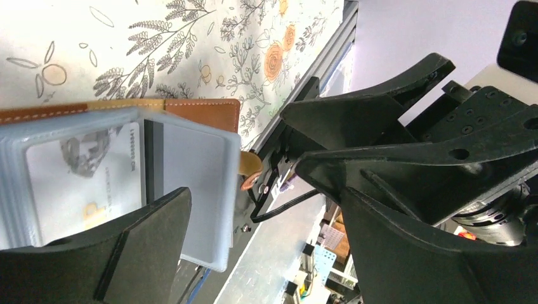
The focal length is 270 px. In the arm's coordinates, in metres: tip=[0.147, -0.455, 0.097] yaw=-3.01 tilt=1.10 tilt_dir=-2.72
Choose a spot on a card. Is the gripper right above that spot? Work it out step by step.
Card: pixel (84, 171)
Where the gripper would land: (155, 148)
Gap right in the image ≈ -0.050 m
Gap up in the image ≈ 0.022 m (measured in the arm's xy plane; from this camera angle, the point appears below the landing spot)
Image right, in the arm's axes = (cos(yaw), sin(yaw)) = (cos(-3.01), sin(-3.01)) = (-0.991, -0.131)
Image up, in the arm's axes = (-sin(yaw), cos(yaw)) = (0.131, -0.991)
Move = gap right · image right + gap up · image up = -0.050 · (-0.991, -0.131) + 0.022 · (0.131, -0.991) = (0.052, -0.015) m
Goal = tip + move = (0.147, -0.455) + (0.052, -0.015) = (0.199, -0.470) m
Length of the move = √(0.052² + (-0.015)²) = 0.054 m
Lined up (within 0.02 m)? 0.054 ≥ 0.02, so no
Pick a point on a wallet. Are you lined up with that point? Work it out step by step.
Wallet: pixel (221, 116)
Where the gripper would land: (155, 148)
Gap right in the image ≈ 0.052 m
Gap up in the image ≈ 0.004 m
Image right, in the arm's axes = (cos(yaw), sin(yaw)) = (cos(-3.01), sin(-3.01)) = (-0.991, -0.131)
Image up, in the arm's axes = (-sin(yaw), cos(yaw)) = (0.131, -0.991)
Move = gap right · image right + gap up · image up = 0.052 · (-0.991, -0.131) + 0.004 · (0.131, -0.991) = (-0.051, -0.011) m
Goal = tip + move = (0.147, -0.455) + (-0.051, -0.011) = (0.096, -0.466) m
Length of the move = √((-0.051)² + (-0.011)²) = 0.052 m
Lined up (within 0.02 m)? 0.052 ≥ 0.02, so no
